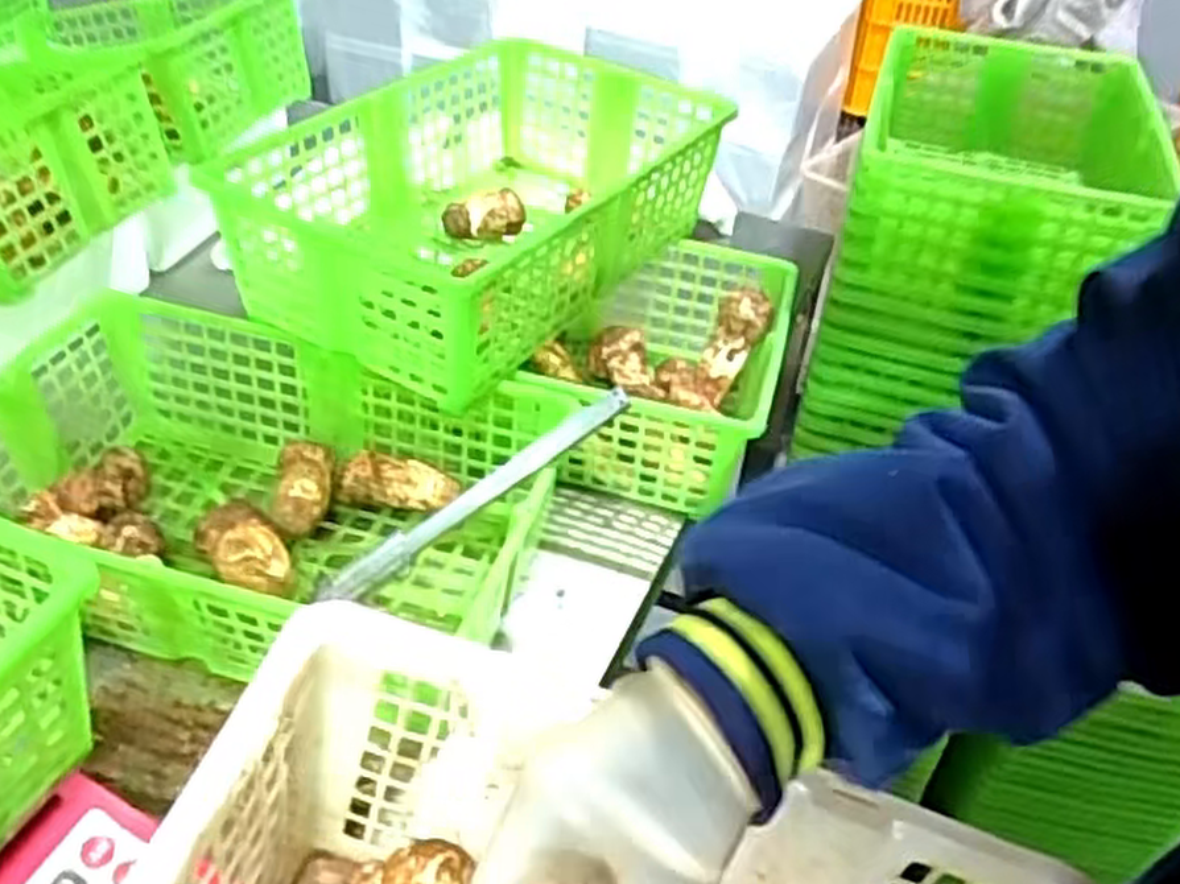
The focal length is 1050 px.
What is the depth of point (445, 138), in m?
0.700
